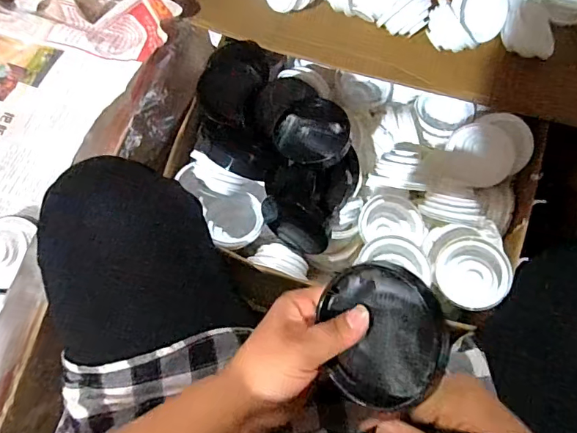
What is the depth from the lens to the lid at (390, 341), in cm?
31.1
